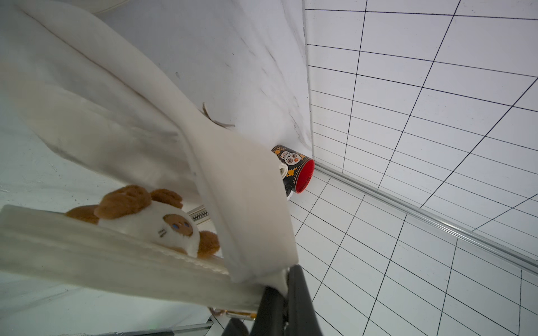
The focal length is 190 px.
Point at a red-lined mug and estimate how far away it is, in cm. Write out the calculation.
Pixel: (299, 163)
Edges: (290, 149), (304, 190)
Apparent size = sqrt((304 - 290)**2 + (190 - 149)**2) = 43 px
Real size ~ 12.1 cm
Distance = focal length * real size / apparent size = 190 * 12.1 / 43 = 53.5 cm
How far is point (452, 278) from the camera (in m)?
0.606
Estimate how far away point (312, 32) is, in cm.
46.5
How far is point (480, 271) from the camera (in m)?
0.603
